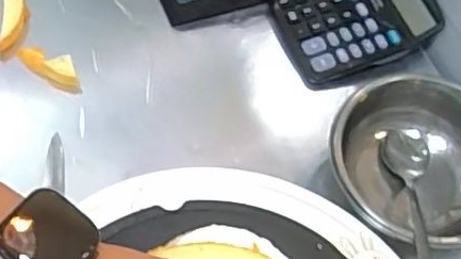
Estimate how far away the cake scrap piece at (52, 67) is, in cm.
62.8
